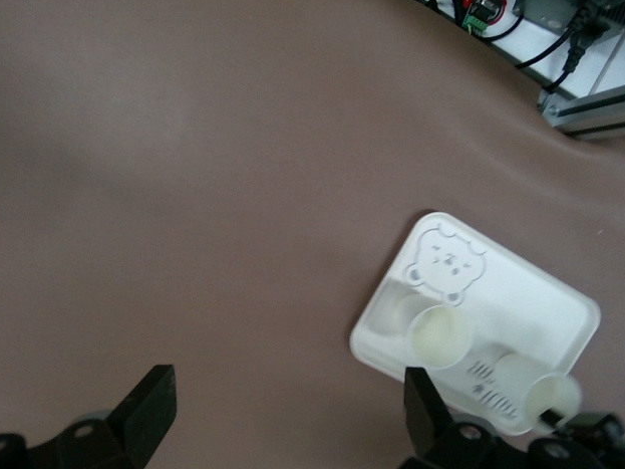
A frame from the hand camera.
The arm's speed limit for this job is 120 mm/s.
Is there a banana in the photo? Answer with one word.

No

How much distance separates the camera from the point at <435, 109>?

0.489m.

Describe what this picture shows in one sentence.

A white tray with a bear drawing and two pale cups sits on a brown surface, with black gripper fingers at the bottom and some cables and a metal frame in the top right corner.

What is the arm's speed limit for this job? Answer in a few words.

120 mm/s

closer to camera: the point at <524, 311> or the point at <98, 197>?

The point at <98, 197>.

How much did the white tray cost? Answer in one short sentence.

The photo doesn't show what the tray cost.

